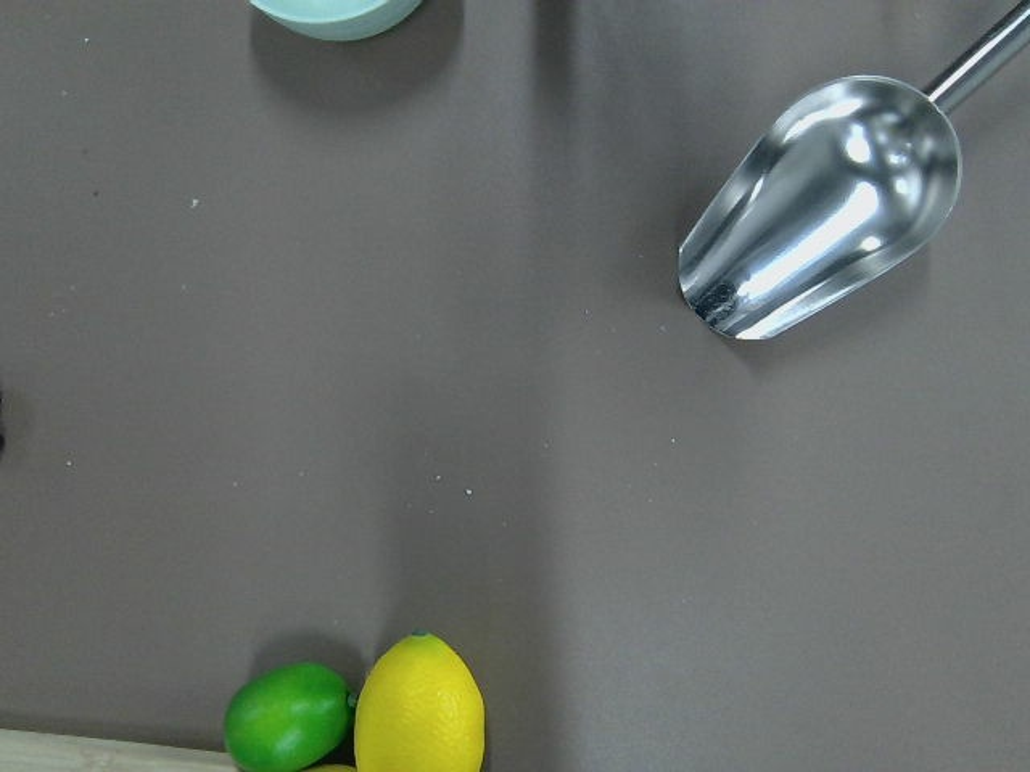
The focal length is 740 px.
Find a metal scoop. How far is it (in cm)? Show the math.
Location: (845, 188)
Opposite edges: (818, 89), (918, 246)
Apparent size = √((918 − 818)² + (246 − 89)²) = 186 px
True size ≈ 9.6 cm
Depth = focal length × true size / apparent size = 740 × 9.6 / 186 = 38.2 cm
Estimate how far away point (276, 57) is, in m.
0.464
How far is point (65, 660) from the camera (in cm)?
45.0
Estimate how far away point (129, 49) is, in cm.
47.8
